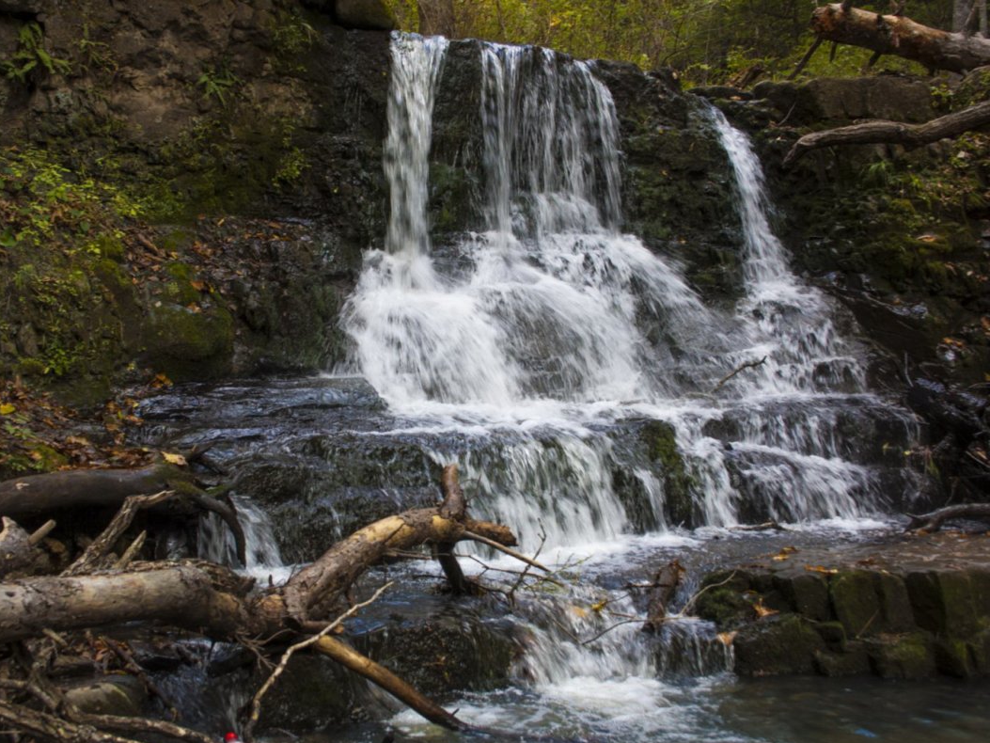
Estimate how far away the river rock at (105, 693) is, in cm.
375.8
